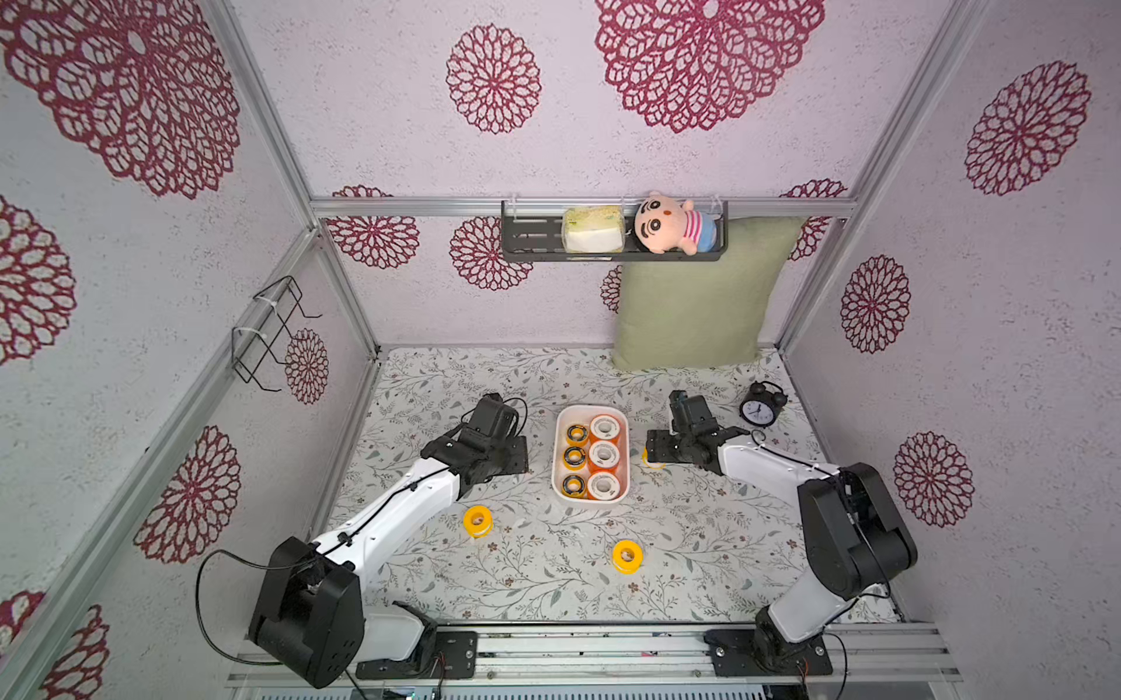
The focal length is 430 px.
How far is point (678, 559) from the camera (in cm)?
86.6
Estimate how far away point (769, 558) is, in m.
0.863
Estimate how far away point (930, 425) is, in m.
0.797
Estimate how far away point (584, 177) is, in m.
0.931
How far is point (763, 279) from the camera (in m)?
0.994
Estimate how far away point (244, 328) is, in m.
0.749
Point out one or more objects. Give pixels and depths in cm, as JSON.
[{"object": "cartoon boy plush doll", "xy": [664, 224], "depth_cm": 85.7}, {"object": "green linen pillow", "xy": [670, 313], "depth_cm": 103.5}, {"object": "green white tissue pack", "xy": [588, 230], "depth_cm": 91.9}, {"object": "white plastic storage box", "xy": [566, 416], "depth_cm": 102.1}, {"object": "black twin-bell alarm clock", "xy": [764, 400], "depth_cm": 102.5}]
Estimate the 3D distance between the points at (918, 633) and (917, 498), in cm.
24.0
